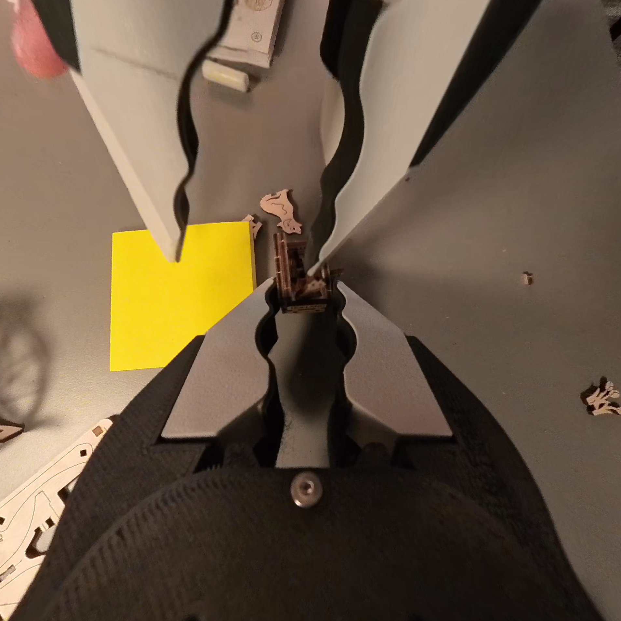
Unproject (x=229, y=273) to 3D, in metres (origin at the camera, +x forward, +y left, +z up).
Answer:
(0.145, 0.045, 0.021)

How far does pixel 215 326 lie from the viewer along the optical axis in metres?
0.099

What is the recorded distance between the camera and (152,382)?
0.077 meters

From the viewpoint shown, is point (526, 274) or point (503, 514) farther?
point (526, 274)

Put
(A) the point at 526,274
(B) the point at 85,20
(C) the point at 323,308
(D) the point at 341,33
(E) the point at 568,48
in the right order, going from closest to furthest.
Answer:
(B) the point at 85,20
(D) the point at 341,33
(C) the point at 323,308
(A) the point at 526,274
(E) the point at 568,48

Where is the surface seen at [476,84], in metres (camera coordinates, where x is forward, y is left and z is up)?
(0.069, -0.044, 0.060)

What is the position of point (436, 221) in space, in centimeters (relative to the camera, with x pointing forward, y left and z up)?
(16.3, -7.8, 5.6)

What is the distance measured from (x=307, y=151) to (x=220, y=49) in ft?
0.293

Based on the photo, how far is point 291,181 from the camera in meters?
0.163

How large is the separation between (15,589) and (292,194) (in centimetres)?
24.6

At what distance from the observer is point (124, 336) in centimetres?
13.9

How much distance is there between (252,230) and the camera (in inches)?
6.01

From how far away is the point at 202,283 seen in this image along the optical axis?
0.144 meters

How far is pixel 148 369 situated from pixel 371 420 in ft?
0.429

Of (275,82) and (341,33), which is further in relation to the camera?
(275,82)

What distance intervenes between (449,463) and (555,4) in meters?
0.320

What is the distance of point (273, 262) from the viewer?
15.5cm

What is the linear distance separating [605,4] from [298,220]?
33.0 centimetres

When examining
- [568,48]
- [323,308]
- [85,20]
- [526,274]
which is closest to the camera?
[85,20]

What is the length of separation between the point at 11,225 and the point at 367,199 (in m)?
0.203

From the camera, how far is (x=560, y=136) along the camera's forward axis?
17.4cm

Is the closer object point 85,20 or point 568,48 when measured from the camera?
point 85,20

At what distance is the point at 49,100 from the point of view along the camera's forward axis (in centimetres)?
16.3
